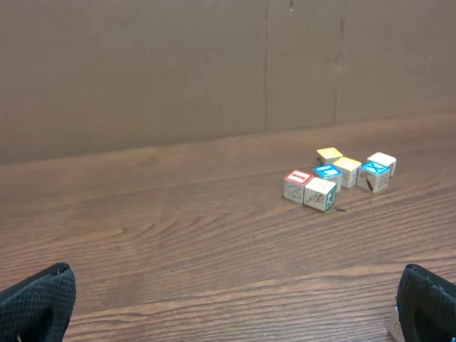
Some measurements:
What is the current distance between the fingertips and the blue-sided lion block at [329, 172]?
roughly 13.9 inches
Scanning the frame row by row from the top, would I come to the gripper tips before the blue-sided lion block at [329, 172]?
no
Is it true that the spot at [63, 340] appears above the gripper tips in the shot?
no
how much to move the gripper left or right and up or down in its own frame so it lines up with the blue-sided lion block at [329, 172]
5.2 inches right and 4.5 inches down
